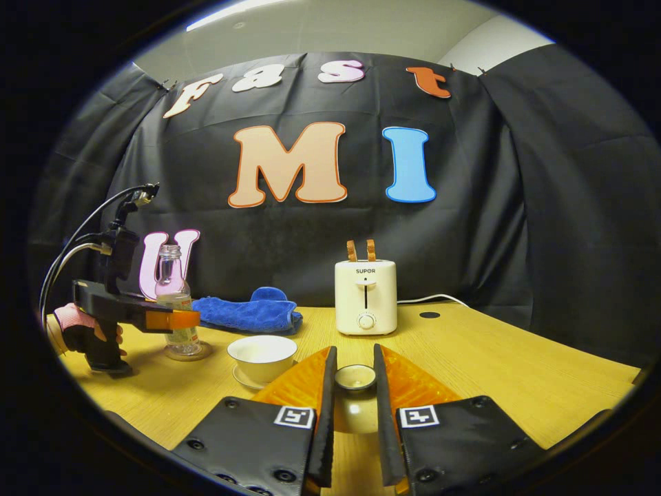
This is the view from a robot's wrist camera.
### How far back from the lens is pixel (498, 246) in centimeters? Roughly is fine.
64

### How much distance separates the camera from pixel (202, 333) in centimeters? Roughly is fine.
42

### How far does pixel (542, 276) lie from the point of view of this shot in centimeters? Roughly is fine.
49

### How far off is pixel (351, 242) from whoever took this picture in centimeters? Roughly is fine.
56

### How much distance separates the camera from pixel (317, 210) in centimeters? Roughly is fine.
70

